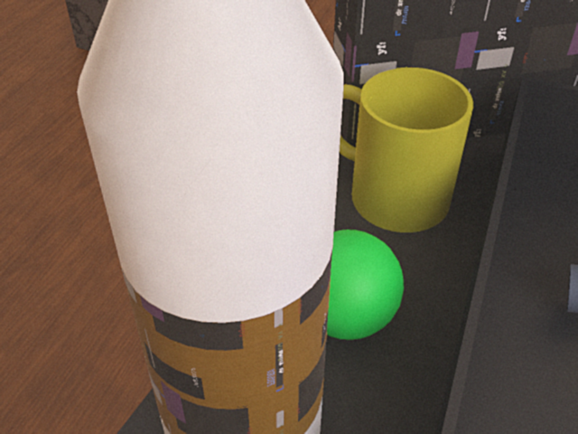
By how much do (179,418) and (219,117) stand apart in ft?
0.578

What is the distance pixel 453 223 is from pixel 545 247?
0.065 meters

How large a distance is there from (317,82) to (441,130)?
24.4 cm

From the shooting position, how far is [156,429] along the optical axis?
392 millimetres

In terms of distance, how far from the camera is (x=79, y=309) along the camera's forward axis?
4.850 feet

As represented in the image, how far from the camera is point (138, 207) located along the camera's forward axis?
0.221 m

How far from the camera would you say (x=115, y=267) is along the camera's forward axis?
1.563 metres

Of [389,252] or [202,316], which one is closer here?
[202,316]

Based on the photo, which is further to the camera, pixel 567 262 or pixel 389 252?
pixel 567 262

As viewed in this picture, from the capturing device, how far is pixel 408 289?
464 mm

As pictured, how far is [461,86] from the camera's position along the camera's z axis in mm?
473

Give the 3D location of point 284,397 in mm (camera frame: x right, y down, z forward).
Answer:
(-2, 80, 305)

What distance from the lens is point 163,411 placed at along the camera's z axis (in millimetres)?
336

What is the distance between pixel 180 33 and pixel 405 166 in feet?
0.951

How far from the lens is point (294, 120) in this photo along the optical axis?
0.673 feet

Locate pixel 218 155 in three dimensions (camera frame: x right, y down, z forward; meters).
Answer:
(-0.021, -0.018, 0.199)

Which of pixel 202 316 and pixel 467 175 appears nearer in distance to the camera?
pixel 202 316
